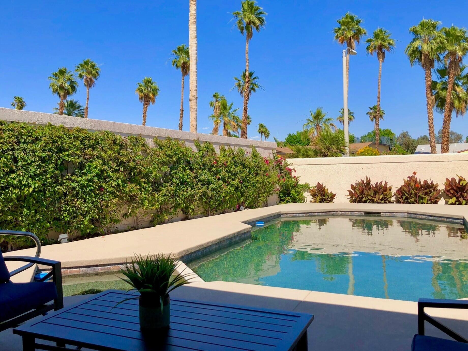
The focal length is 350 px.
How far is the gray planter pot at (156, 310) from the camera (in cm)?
190.3
